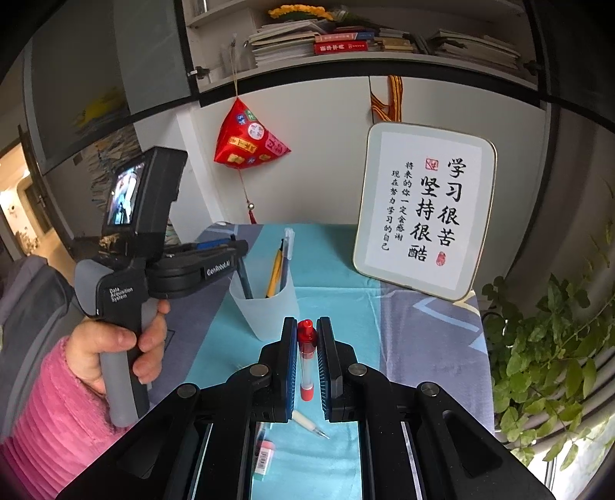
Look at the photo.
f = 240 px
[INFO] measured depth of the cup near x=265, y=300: 24.5 cm
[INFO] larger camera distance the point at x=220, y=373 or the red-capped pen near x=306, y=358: the point at x=220, y=373
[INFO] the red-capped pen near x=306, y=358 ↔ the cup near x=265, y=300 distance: 12.8 cm
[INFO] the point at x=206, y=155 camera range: 66.8 cm
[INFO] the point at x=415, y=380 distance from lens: 23.4 cm
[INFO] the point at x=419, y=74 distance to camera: 38.3 cm
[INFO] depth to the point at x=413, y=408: 6.3 cm
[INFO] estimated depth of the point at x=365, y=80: 42.8 cm
